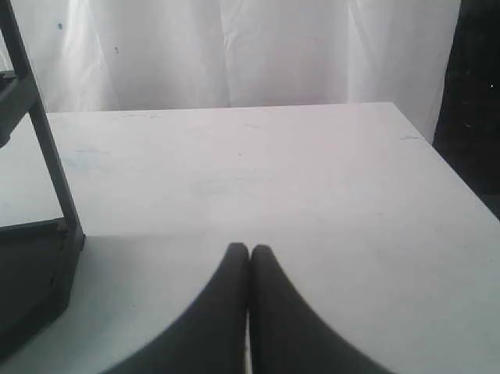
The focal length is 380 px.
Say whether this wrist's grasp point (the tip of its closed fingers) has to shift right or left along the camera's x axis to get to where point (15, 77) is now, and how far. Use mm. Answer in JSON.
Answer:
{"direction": "left", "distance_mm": 172}

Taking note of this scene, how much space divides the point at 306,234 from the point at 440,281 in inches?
4.94

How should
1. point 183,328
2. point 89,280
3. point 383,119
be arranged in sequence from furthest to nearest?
point 383,119
point 89,280
point 183,328

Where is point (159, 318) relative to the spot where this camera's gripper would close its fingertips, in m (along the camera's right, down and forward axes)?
(-0.076, 0.094, 0.211)

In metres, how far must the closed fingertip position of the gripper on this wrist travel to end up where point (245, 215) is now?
0.308

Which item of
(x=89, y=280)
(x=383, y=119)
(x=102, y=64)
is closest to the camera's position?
(x=89, y=280)

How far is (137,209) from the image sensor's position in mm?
449

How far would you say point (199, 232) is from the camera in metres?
0.410

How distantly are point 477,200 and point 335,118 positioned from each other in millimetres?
253

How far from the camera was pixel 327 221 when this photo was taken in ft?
1.344

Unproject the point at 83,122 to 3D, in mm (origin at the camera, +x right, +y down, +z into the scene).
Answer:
(-288, -85, 672)

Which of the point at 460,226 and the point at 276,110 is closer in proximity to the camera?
the point at 460,226

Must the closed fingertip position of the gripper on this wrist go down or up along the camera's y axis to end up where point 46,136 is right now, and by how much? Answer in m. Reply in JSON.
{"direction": "up", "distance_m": 0.062}

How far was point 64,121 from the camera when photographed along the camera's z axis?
0.683 metres

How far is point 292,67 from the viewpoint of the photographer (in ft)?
2.254

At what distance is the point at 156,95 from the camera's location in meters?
0.741

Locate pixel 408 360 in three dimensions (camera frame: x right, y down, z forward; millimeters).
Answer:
(118, 141, 289)

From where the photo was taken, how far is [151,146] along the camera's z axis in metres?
0.580

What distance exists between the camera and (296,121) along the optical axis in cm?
62.3

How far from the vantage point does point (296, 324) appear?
0.245 feet

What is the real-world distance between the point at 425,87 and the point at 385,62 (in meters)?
0.091

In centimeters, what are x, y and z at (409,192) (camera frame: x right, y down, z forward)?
(18.4, 2.4, 44.5)

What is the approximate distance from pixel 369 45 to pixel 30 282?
23.09 inches

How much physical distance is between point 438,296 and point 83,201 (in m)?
0.392

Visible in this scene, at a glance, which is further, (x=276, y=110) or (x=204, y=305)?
(x=276, y=110)

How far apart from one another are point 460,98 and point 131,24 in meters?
0.629
